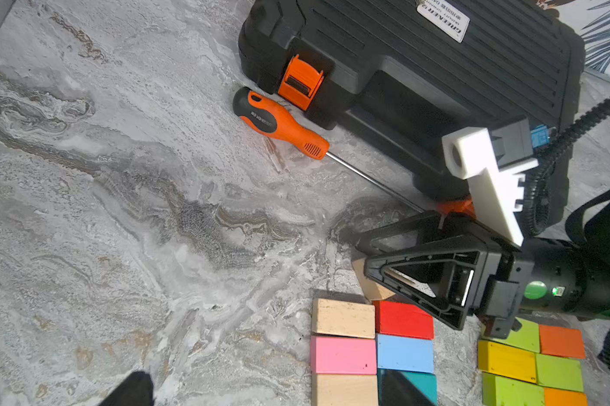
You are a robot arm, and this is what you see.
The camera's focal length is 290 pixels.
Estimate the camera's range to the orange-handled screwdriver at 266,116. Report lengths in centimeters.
29.4 cm
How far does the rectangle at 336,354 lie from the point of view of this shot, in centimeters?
26.7 cm
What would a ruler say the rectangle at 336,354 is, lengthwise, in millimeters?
65 mm
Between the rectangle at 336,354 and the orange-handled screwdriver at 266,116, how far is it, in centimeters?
22.4 cm
